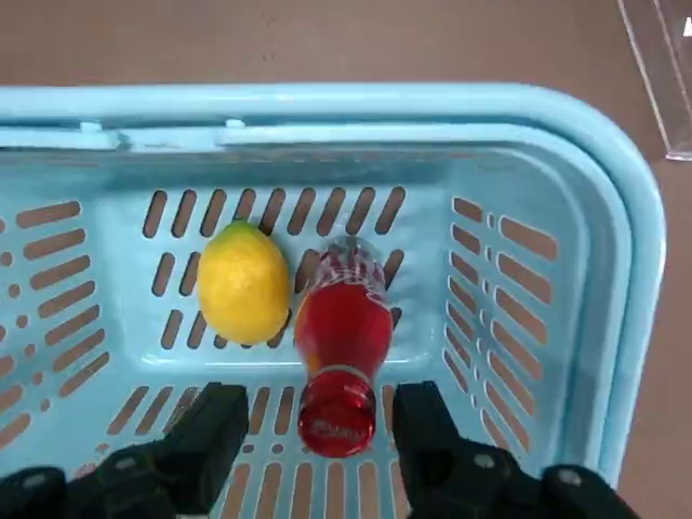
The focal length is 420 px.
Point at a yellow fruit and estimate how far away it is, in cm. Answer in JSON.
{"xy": [243, 281], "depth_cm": 26.8}
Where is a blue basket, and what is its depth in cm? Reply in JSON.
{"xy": [325, 103], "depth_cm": 12.0}
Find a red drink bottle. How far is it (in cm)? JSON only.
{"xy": [343, 324], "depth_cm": 18.8}
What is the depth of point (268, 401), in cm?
31.2
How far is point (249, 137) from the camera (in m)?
0.128
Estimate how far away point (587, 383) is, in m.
0.156
